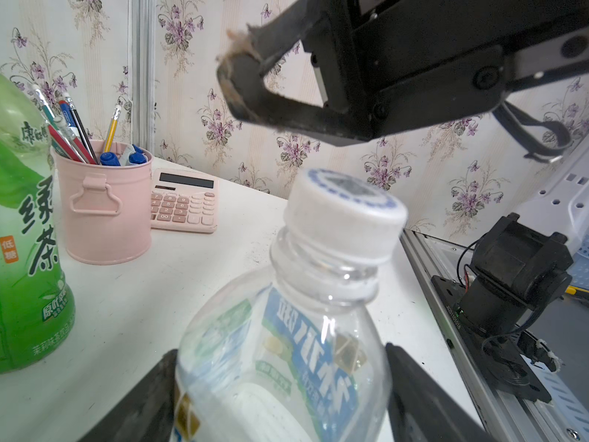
How far forward until the jaws are level with the calculator in cm?
=> 37.2
Relative to the gripper, is the green bottle on the left? (Y/N)
=> Y
What distance lies between the pink pen cup and the tips of the gripper in cm?
=> 26.2
Tell me the sideways offset of the calculator relative to the end effector. [cm]
=> left 18.6
